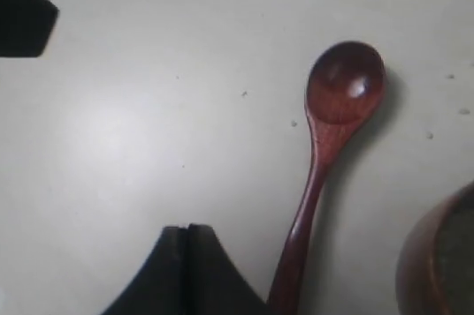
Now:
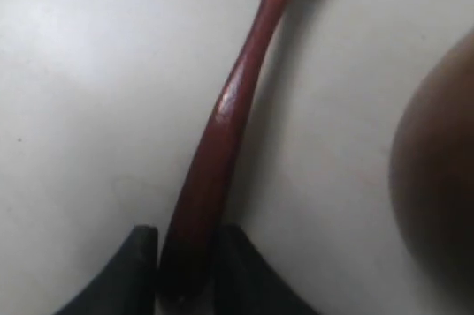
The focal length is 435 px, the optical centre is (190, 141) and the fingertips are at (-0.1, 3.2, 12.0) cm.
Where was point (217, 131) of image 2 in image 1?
[289, 252]
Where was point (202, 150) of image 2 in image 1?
[281, 264]
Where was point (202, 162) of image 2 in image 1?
[282, 273]
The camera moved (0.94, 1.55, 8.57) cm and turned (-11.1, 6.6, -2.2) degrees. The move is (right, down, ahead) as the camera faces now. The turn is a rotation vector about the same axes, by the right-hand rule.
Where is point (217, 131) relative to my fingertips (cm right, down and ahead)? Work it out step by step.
In image 1: (289, 252)
Lens distortion: small
Corrected for the turn = (289, 252) rotated by (11.1, -6.6, 2.2) degrees = (233, 167)
Disparity in y = 167 - 131 = 36 px
Pixels from centre = 167 - 141 = 26 px
Depth = (focal length * move down - pixels from centre * move ahead) / disparity = (435 * 1.55 - 26 * 8.57) / 36 = (674.25 - 222.82) / 36 = 451.43 / 36 = 12.5 cm
Right of the camera = (x - centre x) * depth / focal length = (217 - 190) * 12.5 / 435 = 0.8 cm
Down from the camera = (y - centre y) * depth / focal length = (131 - 141) * 12.5 / 435 = -0.3 cm
From the fingertips = (right, down, depth) - fingertips = (0.8, -0.3, 12.5) - (-0.1, 3.2, 12.0) = (0.9, -3.5, 0.5) cm
Between the fingers? no
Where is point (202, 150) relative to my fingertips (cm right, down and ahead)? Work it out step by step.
In image 1: (281, 264)
Lens distortion: small
Corrected for the turn = (281, 264) rotated by (11.1, -6.6, 2.2) degrees = (224, 178)
Disparity in y = 178 - 150 = 28 px
Pixels from centre = 178 - 141 = 37 px
Depth = (focal length * move down - pixels from centre * move ahead) / disparity = (435 * 1.55 - 37 * 8.57) / 28 = (674.25 - 317.09) / 28 = 357.16 / 28 = 12.8 cm
Right of the camera = (x - centre x) * depth / focal length = (202 - 190) * 12.8 / 435 = 0.4 cm
Down from the camera = (y - centre y) * depth / focal length = (150 - 141) * 12.8 / 435 = 0.3 cm
From the fingertips = (right, down, depth) - fingertips = (0.4, 0.3, 12.8) - (-0.1, 3.2, 12.0) = (0.5, -2.9, 0.8) cm
Between the fingers? no
